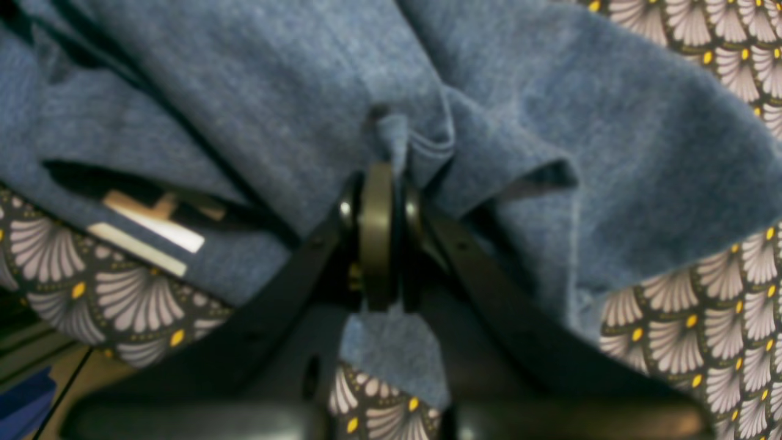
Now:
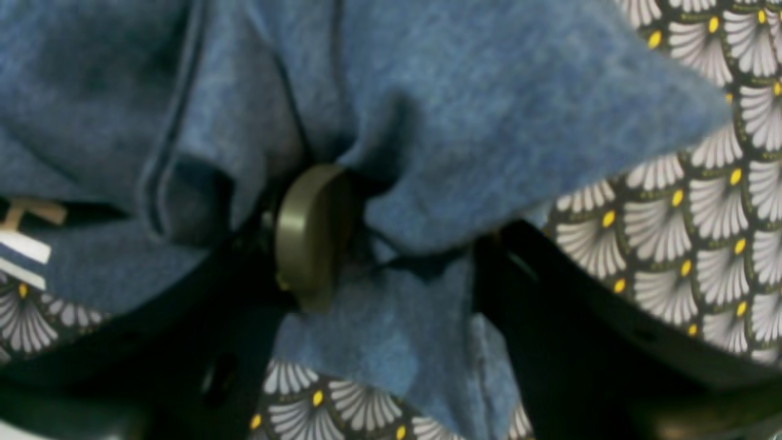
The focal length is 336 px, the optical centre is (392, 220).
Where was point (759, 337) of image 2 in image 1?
out of view
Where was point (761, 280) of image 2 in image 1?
out of view
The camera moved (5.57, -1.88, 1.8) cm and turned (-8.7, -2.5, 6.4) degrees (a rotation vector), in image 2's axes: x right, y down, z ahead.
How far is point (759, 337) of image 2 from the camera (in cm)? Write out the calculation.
Same point in image 1: out of view, so can't triangulate
Estimated depth ≈ 14.1 cm
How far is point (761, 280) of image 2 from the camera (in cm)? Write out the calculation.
Same point in image 1: out of view, so can't triangulate
Estimated depth ≈ 13.6 cm
